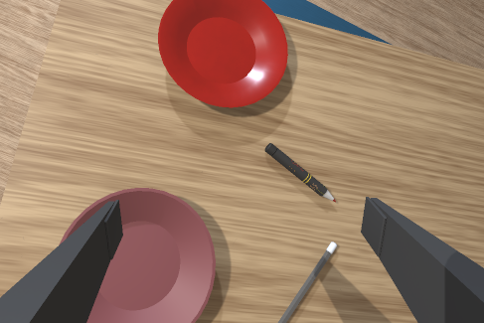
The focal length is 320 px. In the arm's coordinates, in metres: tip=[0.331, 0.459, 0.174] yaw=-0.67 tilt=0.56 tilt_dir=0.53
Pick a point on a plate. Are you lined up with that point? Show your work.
Plate: pixel (150, 274)
Going straight down, the gripper lands at: (187, 205)
Error right in the picture ≈ -0.032 m
Error up in the picture ≈ -0.064 m
Picture right, in the arm's axes = (cos(yaw), sin(yaw)) = (cos(-0.67), sin(-0.67)) = (0.784, -0.621)
Picture up, in the arm's axes = (-sin(yaw), cos(yaw)) = (0.621, 0.784)
Move = error right · picture right + error up · picture up = -0.032 · (0.784, -0.621) + (-0.064) · (0.621, 0.784) = (-0.065, -0.030) m
Target = tip + move = (0.331, 0.459) + (-0.065, -0.030) = (0.266, 0.429) m
Distance to move = √((-0.065)² + (-0.030)²) = 0.072 m
Lined up (within 0.02 m)? 0.072 ≥ 0.02, so no
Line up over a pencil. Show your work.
Pencil: pixel (302, 290)
Going straight down, the gripper lands at: (187, 205)
Error right in the picture ≈ 0.122 m
Error up in the picture ≈ -0.087 m
Picture right, in the arm's axes = (cos(yaw), sin(yaw)) = (cos(-0.67), sin(-0.67)) = (0.784, -0.621)
Picture up, in the arm's axes = (-sin(yaw), cos(yaw)) = (0.621, 0.784)
Move = error right · picture right + error up · picture up = 0.122 · (0.784, -0.621) + (-0.087) · (0.621, 0.784) = (0.042, -0.144) m
Target = tip + move = (0.331, 0.459) + (0.042, -0.144) = (0.373, 0.315) m
Distance to move = √(0.042² + (-0.144)²) = 0.150 m
Lined up already (within 0.02 m)? 0.150 ≥ 0.02, so no
